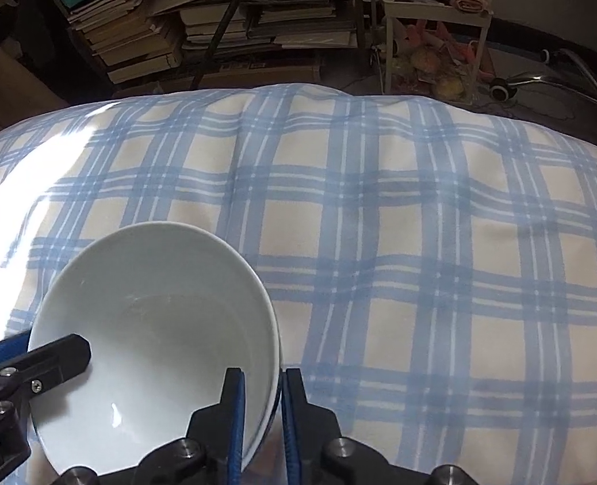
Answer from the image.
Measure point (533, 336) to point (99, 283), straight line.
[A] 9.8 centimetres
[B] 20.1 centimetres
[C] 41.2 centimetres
B

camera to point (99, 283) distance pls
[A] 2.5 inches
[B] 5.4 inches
B

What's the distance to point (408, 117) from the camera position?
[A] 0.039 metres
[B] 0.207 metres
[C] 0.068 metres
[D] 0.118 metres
B

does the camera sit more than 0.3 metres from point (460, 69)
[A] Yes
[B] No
A

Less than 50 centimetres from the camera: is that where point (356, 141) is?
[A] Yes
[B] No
A

